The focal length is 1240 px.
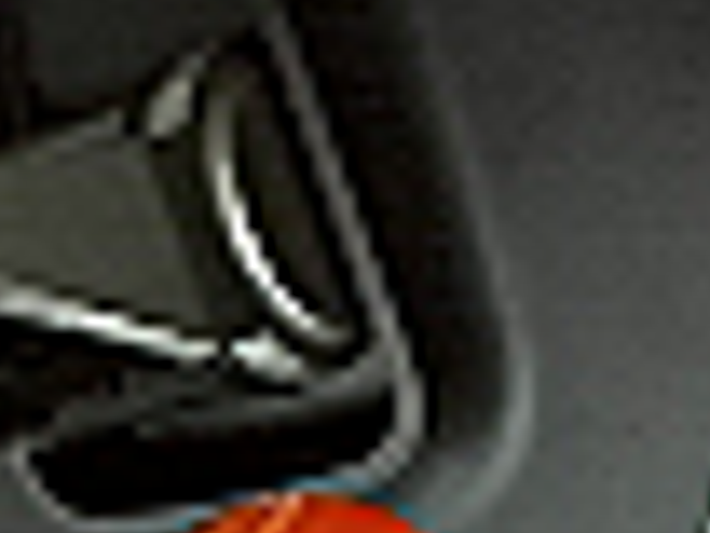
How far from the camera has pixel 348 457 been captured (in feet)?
1.583

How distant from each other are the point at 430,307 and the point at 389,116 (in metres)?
0.072

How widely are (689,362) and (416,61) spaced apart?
146 millimetres

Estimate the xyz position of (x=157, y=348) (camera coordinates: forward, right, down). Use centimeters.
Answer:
(39.0, -6.2, 2.6)

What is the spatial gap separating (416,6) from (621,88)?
0.083 metres

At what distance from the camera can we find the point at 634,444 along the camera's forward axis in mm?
432

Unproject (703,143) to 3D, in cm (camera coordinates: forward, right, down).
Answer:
(41.1, 11.5, -4.0)

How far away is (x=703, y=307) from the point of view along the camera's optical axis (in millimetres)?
415

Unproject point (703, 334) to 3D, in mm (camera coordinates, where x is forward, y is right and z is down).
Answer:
(417, 118, 23)

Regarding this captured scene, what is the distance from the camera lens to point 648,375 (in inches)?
16.79

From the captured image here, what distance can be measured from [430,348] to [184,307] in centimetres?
10.6

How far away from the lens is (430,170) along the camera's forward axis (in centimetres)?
45.7

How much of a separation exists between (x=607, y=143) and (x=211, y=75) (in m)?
0.137

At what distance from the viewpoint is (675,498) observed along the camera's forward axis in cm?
42.7

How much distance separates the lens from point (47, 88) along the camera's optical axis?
0.601m

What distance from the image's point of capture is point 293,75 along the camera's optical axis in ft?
1.428

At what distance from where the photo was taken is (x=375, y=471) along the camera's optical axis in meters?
0.453
